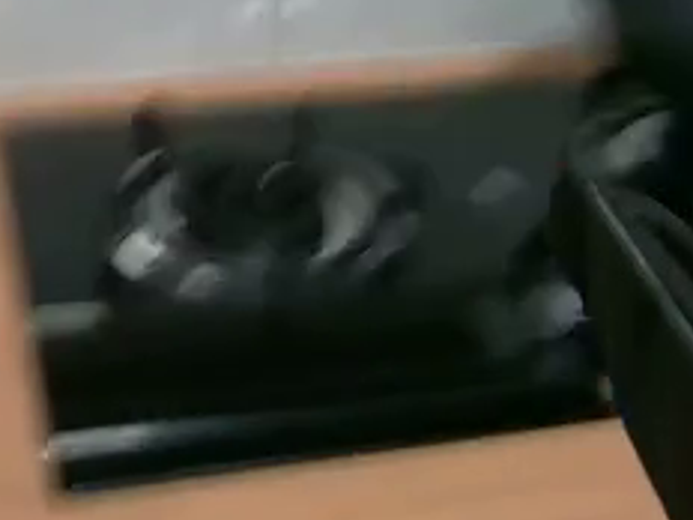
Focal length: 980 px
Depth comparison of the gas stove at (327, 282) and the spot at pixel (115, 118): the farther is the spot at pixel (115, 118).
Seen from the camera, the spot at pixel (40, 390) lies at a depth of 20.3 in.
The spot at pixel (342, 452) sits 20.7 in from the camera.
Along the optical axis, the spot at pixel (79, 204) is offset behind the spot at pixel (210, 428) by 5.4 in.
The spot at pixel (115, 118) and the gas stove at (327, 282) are 9.9 in apart.
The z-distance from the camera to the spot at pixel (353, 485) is 20.1 in.
